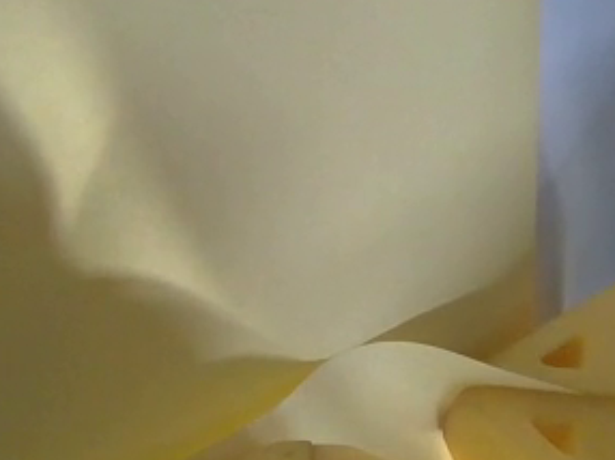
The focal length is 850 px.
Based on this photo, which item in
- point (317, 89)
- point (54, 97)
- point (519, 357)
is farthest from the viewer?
point (519, 357)

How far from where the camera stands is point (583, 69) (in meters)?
0.144

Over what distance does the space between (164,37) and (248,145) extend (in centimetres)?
1.6

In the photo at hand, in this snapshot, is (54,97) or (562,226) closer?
(54,97)

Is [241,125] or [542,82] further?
[542,82]

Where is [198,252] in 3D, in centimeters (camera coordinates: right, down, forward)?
(-1.2, 0.2, 9.5)

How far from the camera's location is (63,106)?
81 mm

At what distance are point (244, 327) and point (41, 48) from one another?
4.0 cm

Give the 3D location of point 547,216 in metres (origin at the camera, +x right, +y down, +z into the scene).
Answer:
(0.040, -0.002, 0.143)

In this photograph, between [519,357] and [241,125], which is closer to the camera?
[241,125]

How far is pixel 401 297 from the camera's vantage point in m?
0.120

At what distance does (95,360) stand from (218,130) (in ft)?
0.091

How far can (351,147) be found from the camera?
4.27 inches

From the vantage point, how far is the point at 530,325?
14.4 cm

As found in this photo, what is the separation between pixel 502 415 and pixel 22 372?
0.217 ft

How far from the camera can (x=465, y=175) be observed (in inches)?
4.94

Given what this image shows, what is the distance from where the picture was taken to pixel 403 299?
0.120 m

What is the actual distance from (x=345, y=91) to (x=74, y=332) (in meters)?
0.044

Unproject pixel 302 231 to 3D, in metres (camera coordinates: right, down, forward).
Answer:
(-0.001, 0.000, 0.105)

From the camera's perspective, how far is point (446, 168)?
0.122 metres

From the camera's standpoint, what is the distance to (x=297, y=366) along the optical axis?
10.8 centimetres

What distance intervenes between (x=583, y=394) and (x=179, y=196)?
0.209ft

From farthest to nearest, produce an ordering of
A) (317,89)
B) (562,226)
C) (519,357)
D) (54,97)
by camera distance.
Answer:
1. (562,226)
2. (519,357)
3. (317,89)
4. (54,97)
